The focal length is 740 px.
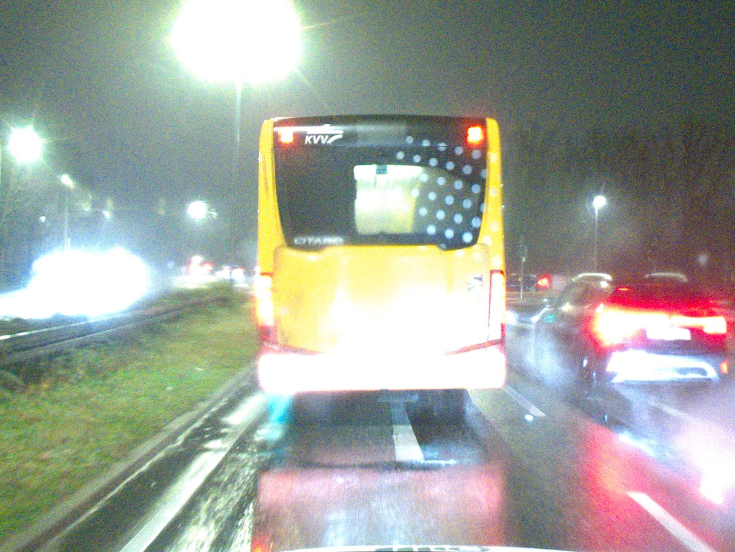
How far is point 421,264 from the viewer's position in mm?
7104

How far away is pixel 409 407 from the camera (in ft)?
26.2

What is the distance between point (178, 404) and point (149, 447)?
6.76ft

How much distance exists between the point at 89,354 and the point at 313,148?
4477 mm

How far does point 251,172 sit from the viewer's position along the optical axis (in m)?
7.06

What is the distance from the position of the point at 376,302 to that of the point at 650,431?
9.46ft

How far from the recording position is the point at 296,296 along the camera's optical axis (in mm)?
7118

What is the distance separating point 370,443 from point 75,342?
487cm

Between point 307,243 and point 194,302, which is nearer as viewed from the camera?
point 307,243

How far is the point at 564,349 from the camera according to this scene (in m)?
10.4

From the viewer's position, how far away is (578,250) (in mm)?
11039

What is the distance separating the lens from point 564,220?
11.1 meters

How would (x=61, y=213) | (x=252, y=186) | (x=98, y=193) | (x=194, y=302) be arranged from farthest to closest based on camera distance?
(x=98, y=193) → (x=61, y=213) → (x=194, y=302) → (x=252, y=186)

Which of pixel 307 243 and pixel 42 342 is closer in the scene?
pixel 307 243

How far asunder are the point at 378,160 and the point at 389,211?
1.58 ft

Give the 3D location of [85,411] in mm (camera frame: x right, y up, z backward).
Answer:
(-2731, -1252, -7313)

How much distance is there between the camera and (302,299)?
7137 mm

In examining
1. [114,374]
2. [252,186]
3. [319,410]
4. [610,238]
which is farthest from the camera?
[610,238]

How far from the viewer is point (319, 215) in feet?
23.4

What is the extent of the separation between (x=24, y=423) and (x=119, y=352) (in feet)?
15.0

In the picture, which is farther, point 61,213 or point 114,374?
point 61,213

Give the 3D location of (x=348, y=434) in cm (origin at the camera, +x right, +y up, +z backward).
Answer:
(-18, -143, -703)

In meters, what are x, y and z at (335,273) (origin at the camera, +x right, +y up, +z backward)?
(-0.31, 0.02, -7.12)
